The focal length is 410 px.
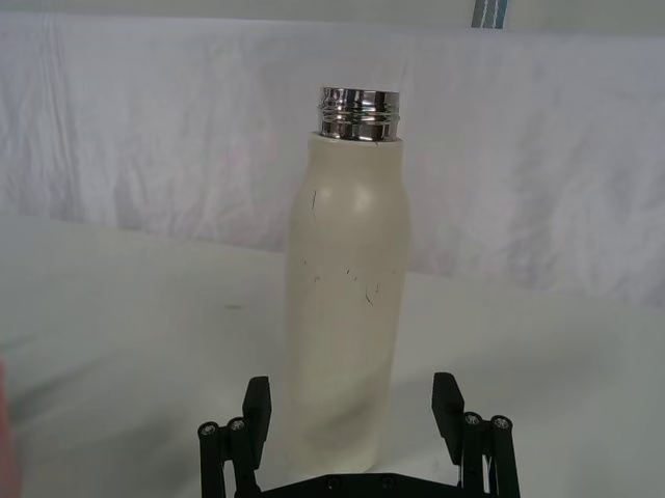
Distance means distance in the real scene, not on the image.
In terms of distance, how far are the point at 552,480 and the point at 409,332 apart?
0.596ft

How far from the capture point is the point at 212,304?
1.448ft

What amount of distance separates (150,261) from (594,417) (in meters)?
0.507

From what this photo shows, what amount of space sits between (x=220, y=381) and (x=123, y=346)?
106mm

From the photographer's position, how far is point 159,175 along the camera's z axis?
25.37 inches

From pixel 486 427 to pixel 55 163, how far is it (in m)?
0.776

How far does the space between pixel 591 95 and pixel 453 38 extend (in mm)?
180

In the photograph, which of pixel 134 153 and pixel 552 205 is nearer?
pixel 552 205

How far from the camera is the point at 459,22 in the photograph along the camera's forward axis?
674 millimetres

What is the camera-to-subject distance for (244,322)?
41.2 centimetres

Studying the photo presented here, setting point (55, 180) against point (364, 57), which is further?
point (55, 180)

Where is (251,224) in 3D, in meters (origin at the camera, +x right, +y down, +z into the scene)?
(-0.131, -0.049, 0.640)

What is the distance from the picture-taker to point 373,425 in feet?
0.792

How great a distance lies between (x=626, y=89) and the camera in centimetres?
47.9

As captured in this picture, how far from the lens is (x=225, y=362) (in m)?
0.352

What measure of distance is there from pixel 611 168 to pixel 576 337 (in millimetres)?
236

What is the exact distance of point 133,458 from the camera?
258mm

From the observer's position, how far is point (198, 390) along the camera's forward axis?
31.8 cm

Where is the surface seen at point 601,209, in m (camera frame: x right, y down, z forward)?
(0.346, -0.061, 0.530)

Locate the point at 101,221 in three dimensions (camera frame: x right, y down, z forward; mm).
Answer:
(-404, -59, 700)

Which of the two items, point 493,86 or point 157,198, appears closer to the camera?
point 493,86

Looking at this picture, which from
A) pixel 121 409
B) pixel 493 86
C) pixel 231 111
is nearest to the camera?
pixel 121 409

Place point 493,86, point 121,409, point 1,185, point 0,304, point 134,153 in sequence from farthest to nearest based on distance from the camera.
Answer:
point 1,185 → point 134,153 → point 493,86 → point 0,304 → point 121,409
